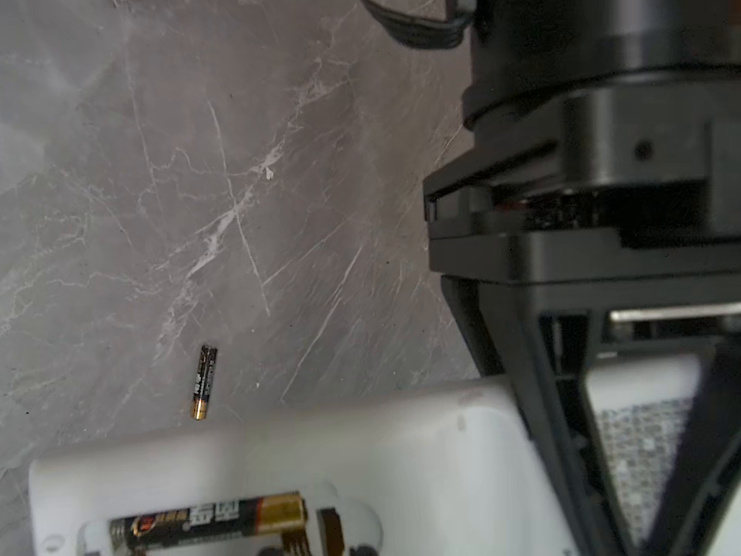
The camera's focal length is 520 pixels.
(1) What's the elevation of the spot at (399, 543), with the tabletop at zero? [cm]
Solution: 24.0 cm.
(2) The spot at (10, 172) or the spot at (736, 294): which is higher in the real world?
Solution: The spot at (736, 294).
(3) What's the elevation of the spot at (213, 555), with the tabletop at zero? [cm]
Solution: 21.4 cm.
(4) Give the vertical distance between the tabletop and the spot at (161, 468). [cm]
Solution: 21.0 cm.
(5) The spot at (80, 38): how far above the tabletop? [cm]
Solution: 0.0 cm.
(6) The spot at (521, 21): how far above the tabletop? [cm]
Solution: 25.5 cm.
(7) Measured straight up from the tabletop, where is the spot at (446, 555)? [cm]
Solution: 24.6 cm.
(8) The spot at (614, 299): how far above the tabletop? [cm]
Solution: 27.7 cm.
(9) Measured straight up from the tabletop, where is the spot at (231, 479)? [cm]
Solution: 21.9 cm.
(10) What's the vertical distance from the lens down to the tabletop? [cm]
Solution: 32.8 cm.
